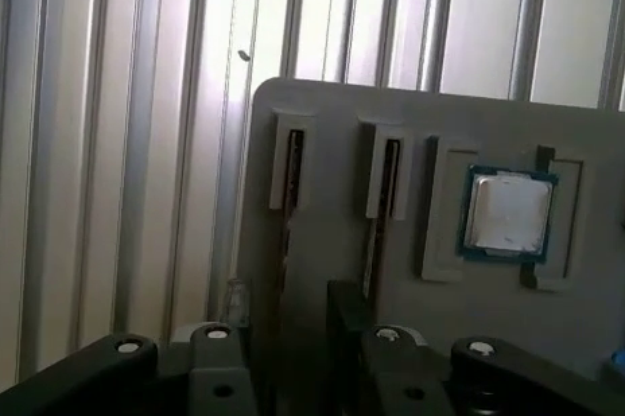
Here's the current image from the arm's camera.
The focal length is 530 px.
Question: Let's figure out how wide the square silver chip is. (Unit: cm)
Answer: 3.2 centimeters

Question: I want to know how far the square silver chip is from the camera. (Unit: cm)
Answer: 20.8 centimeters

